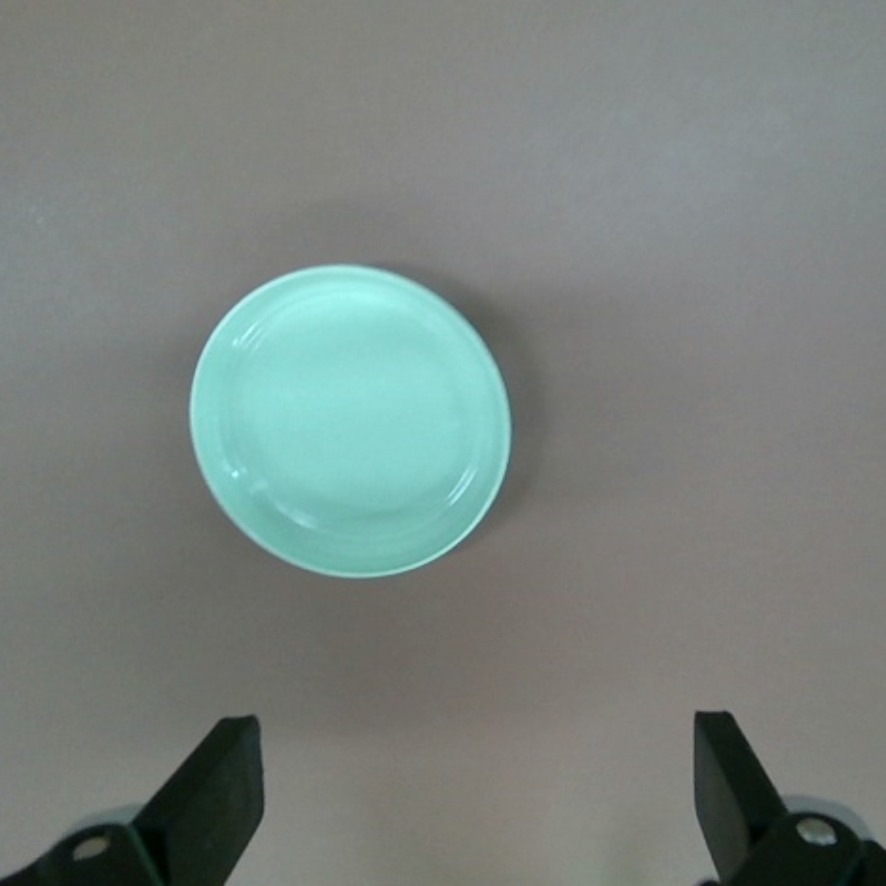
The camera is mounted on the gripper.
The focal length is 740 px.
Quick check: width of the pale green plate?
19.8 cm
How far off is the pale green plate from whoever took this picture?
47.3 cm
